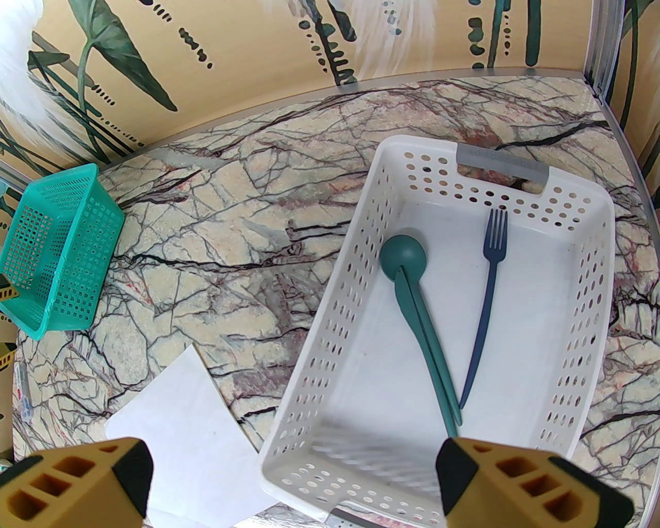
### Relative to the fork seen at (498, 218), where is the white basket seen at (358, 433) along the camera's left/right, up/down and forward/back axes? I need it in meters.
left 0.130 meters, then down 0.189 meters, then back 0.000 meters

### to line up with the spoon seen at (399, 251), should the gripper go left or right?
right

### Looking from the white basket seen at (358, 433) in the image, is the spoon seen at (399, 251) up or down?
up

